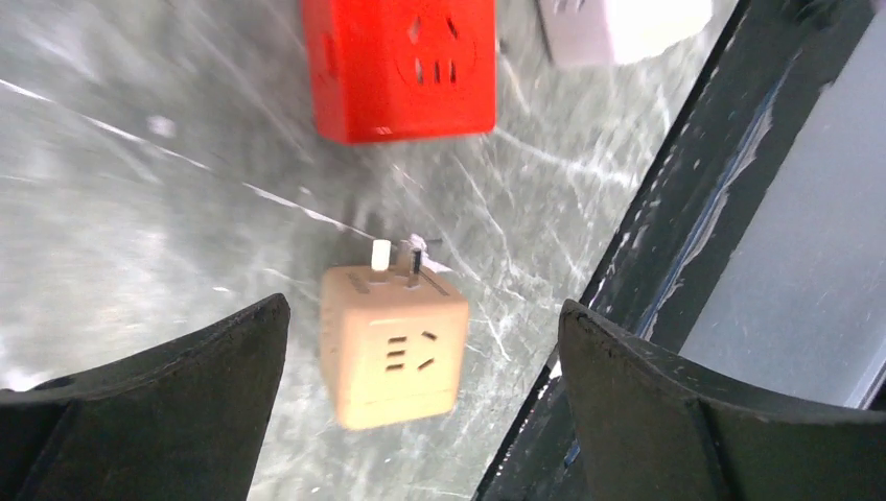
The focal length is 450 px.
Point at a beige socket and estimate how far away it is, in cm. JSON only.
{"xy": [395, 326], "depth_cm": 18.3}
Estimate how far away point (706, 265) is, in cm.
34.6
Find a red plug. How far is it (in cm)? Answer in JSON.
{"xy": [401, 52], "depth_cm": 15.0}
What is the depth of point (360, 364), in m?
0.182
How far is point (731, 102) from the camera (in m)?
0.309
